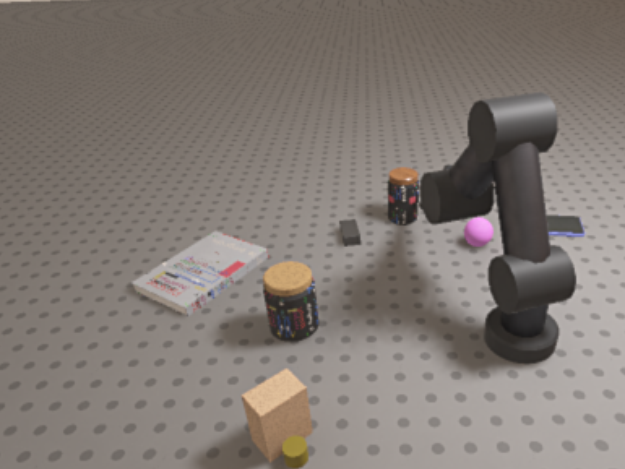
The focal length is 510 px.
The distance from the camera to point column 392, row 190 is 106.0cm.
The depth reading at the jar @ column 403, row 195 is 105.2cm.
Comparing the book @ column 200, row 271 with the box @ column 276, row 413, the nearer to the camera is the box.
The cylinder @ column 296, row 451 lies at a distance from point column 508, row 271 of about 36.1cm.
